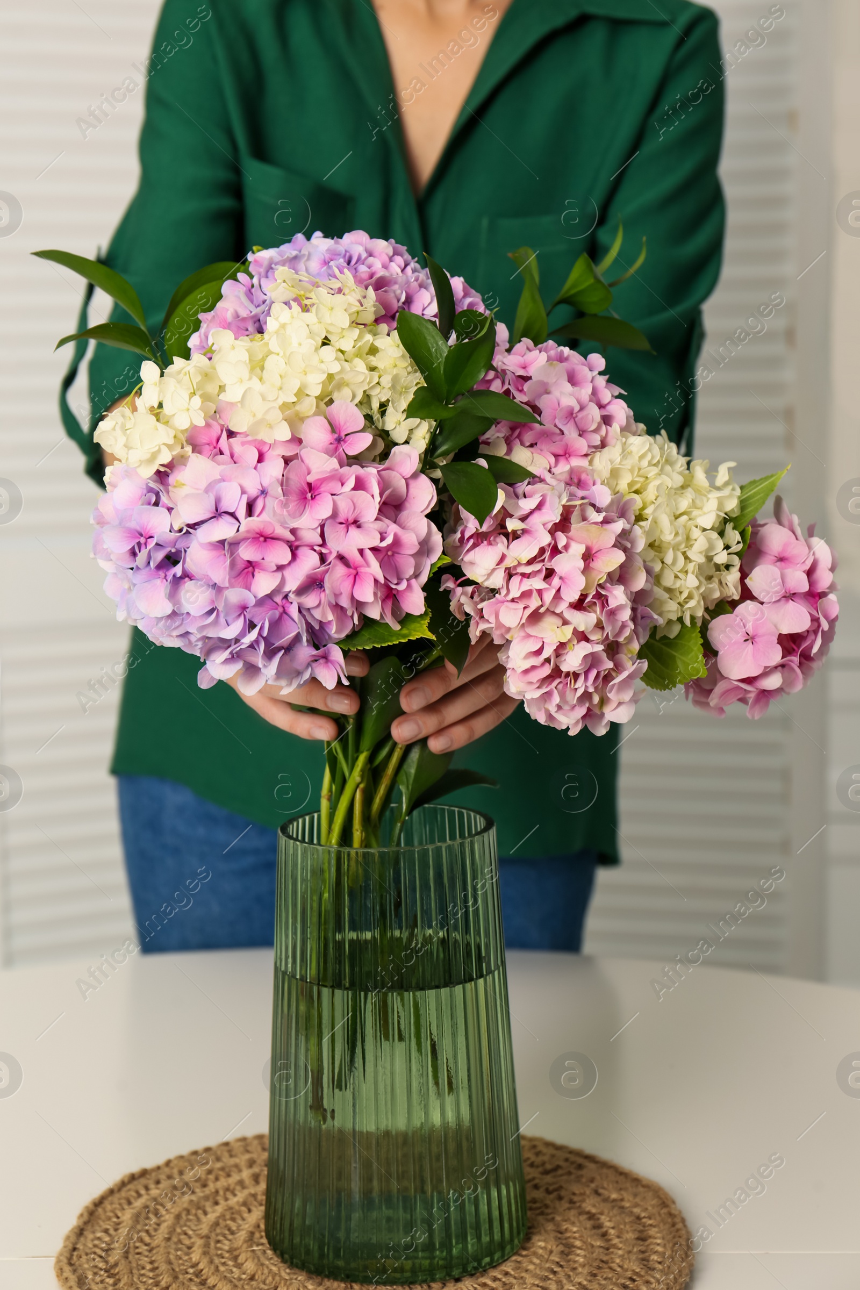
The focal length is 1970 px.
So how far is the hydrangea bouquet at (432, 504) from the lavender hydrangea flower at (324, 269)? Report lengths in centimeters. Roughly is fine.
approx. 16 cm
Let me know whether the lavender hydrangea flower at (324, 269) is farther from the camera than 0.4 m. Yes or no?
yes
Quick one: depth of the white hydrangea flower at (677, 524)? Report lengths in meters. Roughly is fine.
approx. 1.03 m
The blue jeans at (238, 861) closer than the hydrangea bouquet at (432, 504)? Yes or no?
no
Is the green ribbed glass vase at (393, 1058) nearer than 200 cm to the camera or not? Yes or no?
yes
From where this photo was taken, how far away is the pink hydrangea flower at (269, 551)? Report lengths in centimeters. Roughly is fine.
approx. 96 cm
